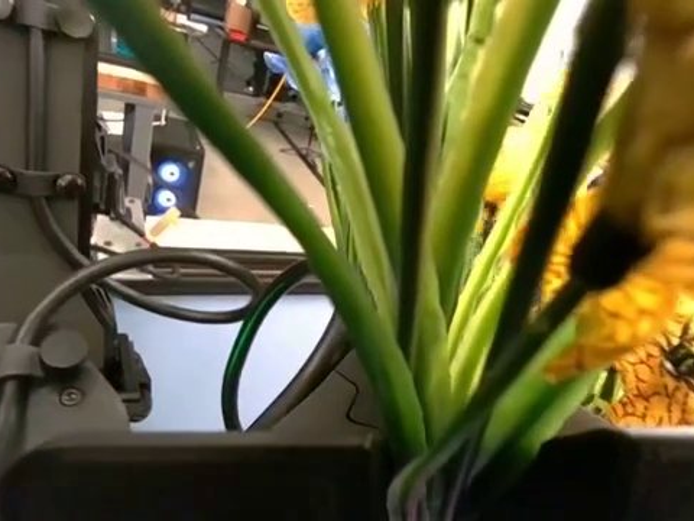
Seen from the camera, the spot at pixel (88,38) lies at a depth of 19.0 centimeters.
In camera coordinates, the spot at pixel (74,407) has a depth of 13.7 centimeters.
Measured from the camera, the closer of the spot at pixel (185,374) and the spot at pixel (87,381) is the spot at pixel (87,381).
